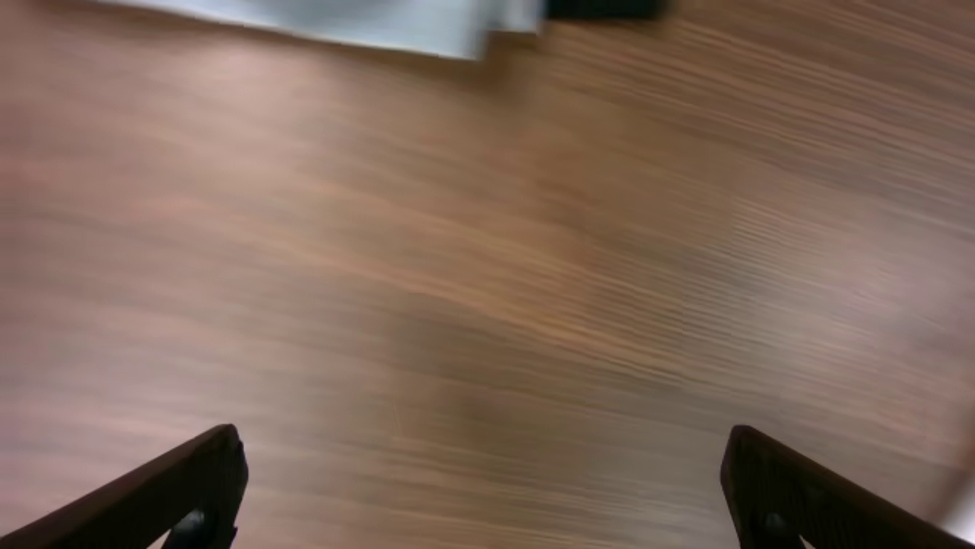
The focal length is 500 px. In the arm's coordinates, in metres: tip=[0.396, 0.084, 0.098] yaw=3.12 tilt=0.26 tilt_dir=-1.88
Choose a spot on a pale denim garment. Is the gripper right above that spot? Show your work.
Pale denim garment: pixel (437, 28)
Where the gripper would land: (466, 303)
Error right in the picture ≈ -0.009 m
Error up in the picture ≈ 0.093 m
Picture right, in the arm's axes = (cos(yaw), sin(yaw)) = (cos(3.12), sin(3.12)) = (-1.000, 0.022)
Picture up, in the arm's axes = (-sin(yaw), cos(yaw)) = (-0.022, -1.000)
Move = error right · picture right + error up · picture up = -0.009 · (-1.000, 0.022) + 0.093 · (-0.022, -1.000) = (0.007, -0.093) m
New position = tip + move = (0.396, 0.084) + (0.007, -0.093) = (0.403, -0.009) m
Distance to move = √(0.007² + (-0.093)²) = 0.093 m
Lined up (within 0.02 m)? 0.093 ≥ 0.02, so no
